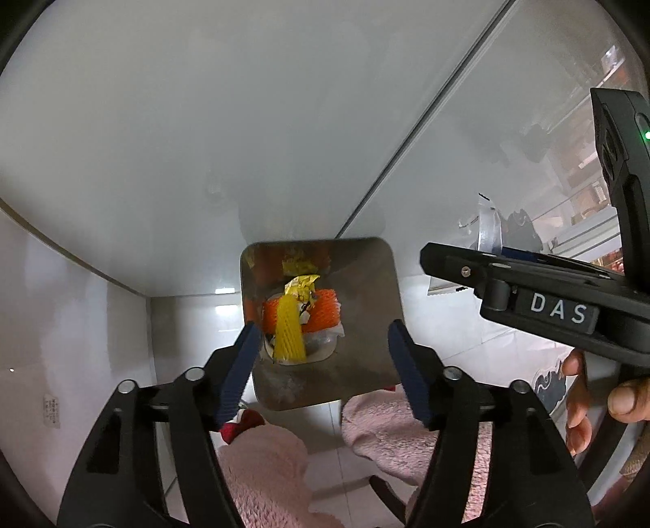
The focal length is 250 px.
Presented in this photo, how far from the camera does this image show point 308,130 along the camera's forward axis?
0.132 m

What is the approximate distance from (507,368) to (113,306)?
3.965 feet

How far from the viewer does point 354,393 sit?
25.8 centimetres

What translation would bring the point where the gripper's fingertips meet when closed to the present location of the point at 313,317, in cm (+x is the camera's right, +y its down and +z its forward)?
(-1.9, 5.7, 27.5)

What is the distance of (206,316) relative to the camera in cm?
53.0

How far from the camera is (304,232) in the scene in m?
0.275

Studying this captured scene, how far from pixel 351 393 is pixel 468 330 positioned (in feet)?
2.138

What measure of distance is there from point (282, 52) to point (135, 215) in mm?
183

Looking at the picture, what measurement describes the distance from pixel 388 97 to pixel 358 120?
2.4 centimetres

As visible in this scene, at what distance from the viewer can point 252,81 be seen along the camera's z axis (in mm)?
92

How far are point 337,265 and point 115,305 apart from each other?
0.394 meters

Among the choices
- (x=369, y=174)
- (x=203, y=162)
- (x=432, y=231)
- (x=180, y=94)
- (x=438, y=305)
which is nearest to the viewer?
(x=180, y=94)

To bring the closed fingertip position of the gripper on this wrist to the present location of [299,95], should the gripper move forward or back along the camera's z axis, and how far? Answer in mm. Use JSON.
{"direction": "back", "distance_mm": 25}

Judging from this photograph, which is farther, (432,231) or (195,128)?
(432,231)

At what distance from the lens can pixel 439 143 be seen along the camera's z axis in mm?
152

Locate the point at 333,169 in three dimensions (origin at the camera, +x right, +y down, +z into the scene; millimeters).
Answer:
(6, -68, 173)

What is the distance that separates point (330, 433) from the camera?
0.533 m

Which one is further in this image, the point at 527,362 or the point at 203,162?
the point at 527,362

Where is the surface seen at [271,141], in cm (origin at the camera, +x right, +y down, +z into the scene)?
(-3.3, -7.3, 13.6)

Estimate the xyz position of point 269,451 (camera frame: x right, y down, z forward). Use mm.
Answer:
(-92, 309, 314)

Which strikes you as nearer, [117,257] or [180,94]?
[180,94]

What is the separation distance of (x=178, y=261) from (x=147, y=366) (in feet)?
1.044

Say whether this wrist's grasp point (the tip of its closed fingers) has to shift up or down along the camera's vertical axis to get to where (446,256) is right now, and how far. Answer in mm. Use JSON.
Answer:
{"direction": "up", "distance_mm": 38}

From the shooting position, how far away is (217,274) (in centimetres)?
38.2

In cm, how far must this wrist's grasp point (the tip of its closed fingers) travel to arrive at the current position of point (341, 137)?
11.3

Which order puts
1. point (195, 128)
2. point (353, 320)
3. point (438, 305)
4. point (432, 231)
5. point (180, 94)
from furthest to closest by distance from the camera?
point (438, 305) → point (353, 320) → point (432, 231) → point (195, 128) → point (180, 94)

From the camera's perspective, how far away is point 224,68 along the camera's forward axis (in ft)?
0.262
